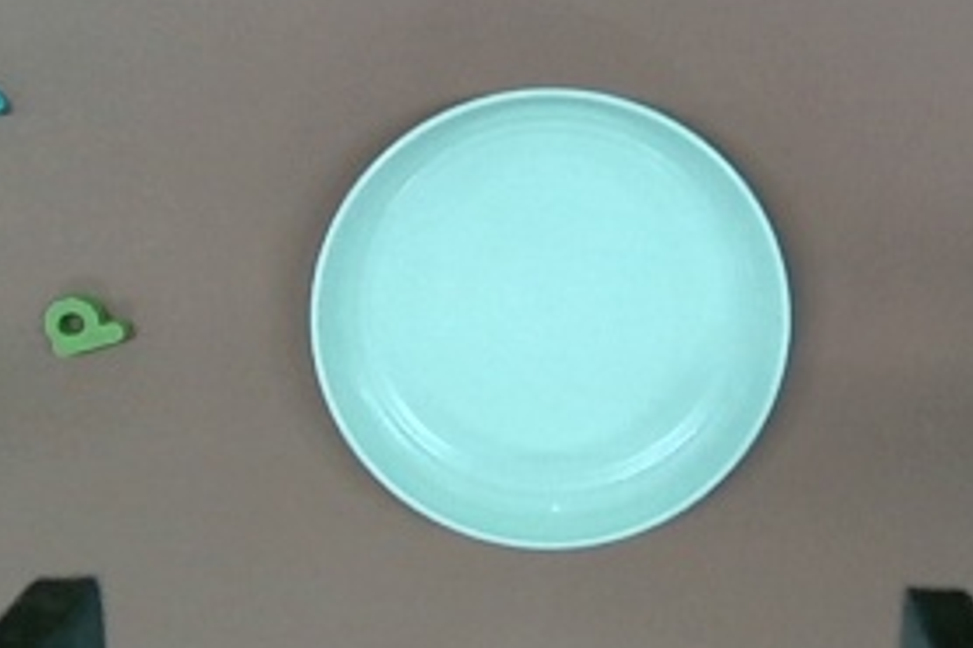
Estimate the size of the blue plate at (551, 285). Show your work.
Real size ≈ 19.8 cm
Edge pixels: (313, 320), (789, 320)
Size in pixels = 789 − 313 = 476 px
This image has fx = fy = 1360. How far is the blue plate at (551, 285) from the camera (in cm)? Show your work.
Depth = focal length × real size ÷ size in pixels = 1360 × 19.8 ÷ 476 = 56.6 cm
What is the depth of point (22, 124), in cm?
57.1
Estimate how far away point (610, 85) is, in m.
0.571
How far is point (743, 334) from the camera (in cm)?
57.6
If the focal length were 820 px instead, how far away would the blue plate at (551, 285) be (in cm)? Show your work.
Depth = focal length × real size ÷ size in pixels = 820 × 19.8 ÷ 476 = 34.1 cm
